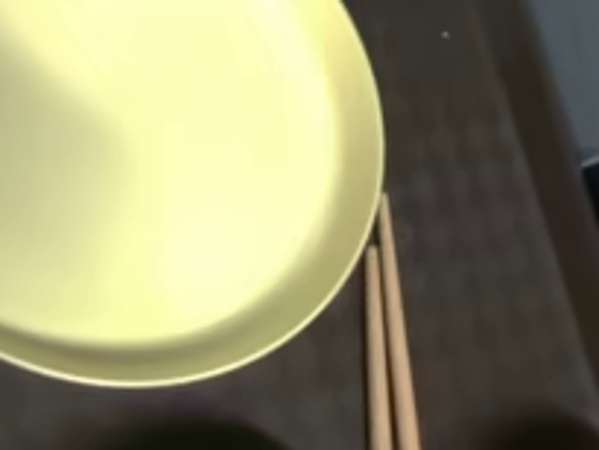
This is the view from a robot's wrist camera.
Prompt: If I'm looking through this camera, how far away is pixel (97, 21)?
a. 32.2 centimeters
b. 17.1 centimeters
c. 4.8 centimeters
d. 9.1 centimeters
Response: a. 32.2 centimeters

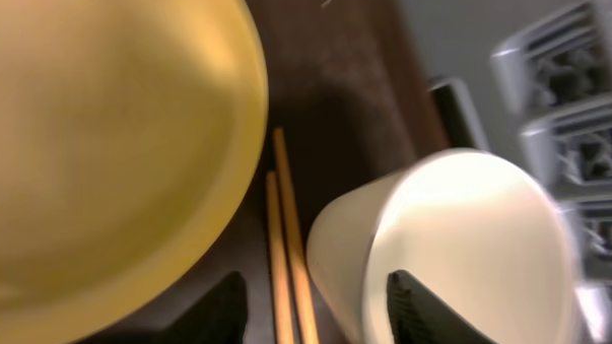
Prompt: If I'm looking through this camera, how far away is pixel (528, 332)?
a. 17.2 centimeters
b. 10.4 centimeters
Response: b. 10.4 centimeters

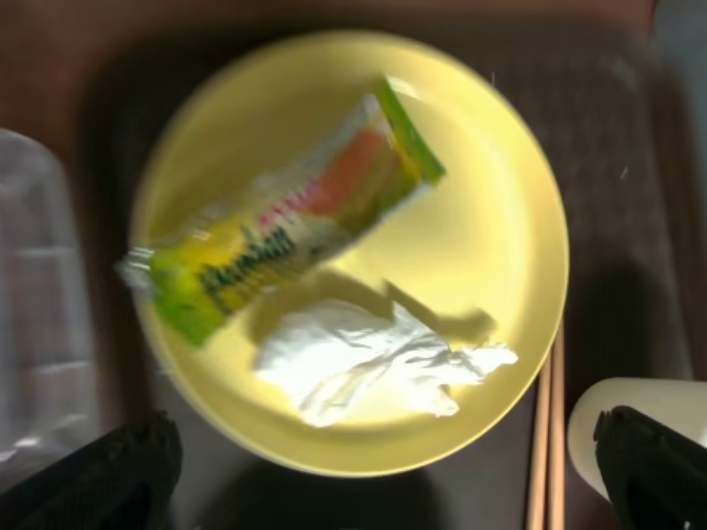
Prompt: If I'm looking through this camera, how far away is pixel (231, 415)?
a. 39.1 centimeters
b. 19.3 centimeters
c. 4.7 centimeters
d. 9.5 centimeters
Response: b. 19.3 centimeters

